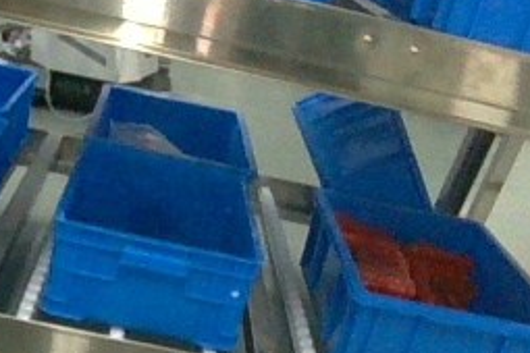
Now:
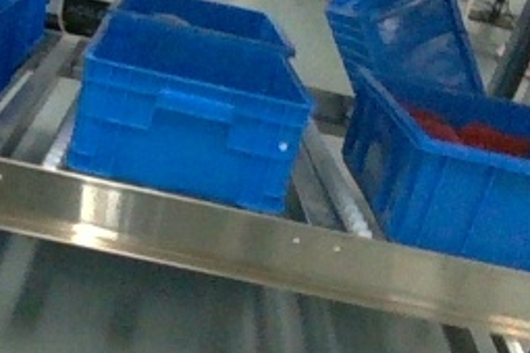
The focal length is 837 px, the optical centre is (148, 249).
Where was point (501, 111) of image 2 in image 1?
[447, 227]
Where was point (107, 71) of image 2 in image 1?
[75, 232]
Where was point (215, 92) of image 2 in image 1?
[173, 249]
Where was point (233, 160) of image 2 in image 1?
[192, 304]
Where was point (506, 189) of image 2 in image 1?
[433, 336]
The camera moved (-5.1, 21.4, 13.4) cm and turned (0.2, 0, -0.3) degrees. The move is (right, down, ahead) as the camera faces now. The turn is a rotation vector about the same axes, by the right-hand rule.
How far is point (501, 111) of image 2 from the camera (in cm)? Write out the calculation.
Same point in image 1: (447, 227)
Lens distortion: small
With the camera's turn undone = (447, 227) rotated by (-0.2, 0, 0.3) degrees = (447, 231)
Disparity in y = 231 - 111 = 120 px
Pixels from centre = 231 - 249 = -18 px
Depth = (focal length * move down - pixels from centre * move ahead) / disparity = (837 * 21.4 - (-18) * 13.4) / 120 = (17911.8 - (-241.2)) / 120 = 18153 / 120 = 151.3 cm
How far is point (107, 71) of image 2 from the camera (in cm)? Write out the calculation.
Same point in image 1: (75, 232)
Lens distortion: small
With the camera's turn undone = (75, 232) rotated by (-0.2, 0, 0.3) degrees = (75, 235)
Disparity in y = 235 - 71 = 164 px
Pixels from centre = 235 - 249 = -14 px
Depth = (focal length * move down - pixels from centre * move ahead) / disparity = (837 * 21.4 - (-14) * 13.4) / 164 = (17911.8 - (-187.6)) / 164 = 18099.4 / 164 = 110.4 cm
